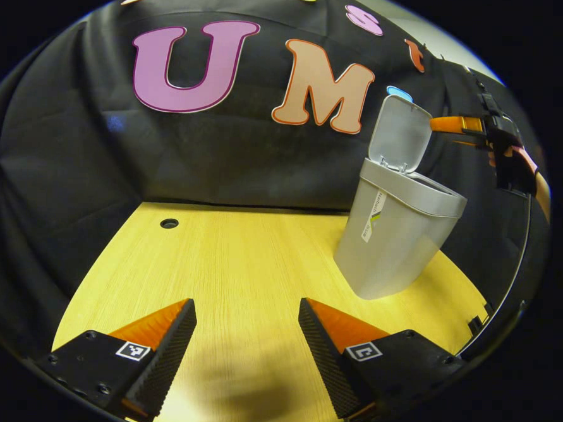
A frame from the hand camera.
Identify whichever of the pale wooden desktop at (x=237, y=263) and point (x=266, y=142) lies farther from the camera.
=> point (x=266, y=142)
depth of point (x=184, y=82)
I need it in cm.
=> approximately 34.2 cm
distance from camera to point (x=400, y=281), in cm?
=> approximately 37.2 cm
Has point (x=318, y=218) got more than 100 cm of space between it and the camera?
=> no
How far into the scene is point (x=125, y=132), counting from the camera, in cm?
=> approximately 36.6 cm
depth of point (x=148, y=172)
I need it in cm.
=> approximately 46.4 cm
